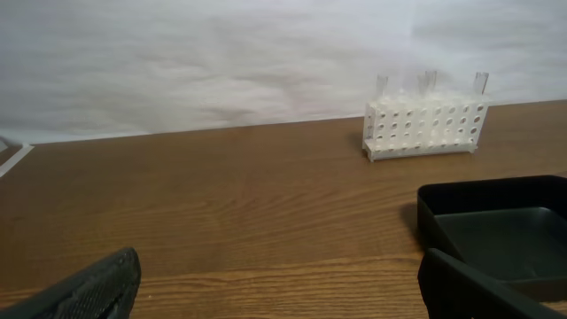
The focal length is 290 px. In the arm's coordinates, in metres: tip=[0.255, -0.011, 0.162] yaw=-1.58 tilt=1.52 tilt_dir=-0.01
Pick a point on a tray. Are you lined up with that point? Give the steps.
Tray: pixel (493, 221)
Going straight down, the gripper lands: below the picture
Error right in the picture ≈ 0.236 m
Error up in the picture ≈ 0.195 m
Picture right, in the arm's axes = (cos(yaw), sin(yaw)) = (cos(-1.58), sin(-1.58)) = (-0.009, -1.000)
Picture up, in the arm's axes = (-sin(yaw), cos(yaw)) = (1.000, -0.009)
Move = error right × picture right + error up × picture up = 0.236 × (-0.009, -1.000) + 0.195 × (1.000, -0.009) = (0.193, -0.238) m
New position = tip + move = (0.255, -0.011) + (0.193, -0.238) = (0.448, -0.249) m
Distance to move = √(0.193² + (-0.238)²) = 0.306 m
Lined up (within 0.02 m)? 0.306 ≥ 0.02, so no
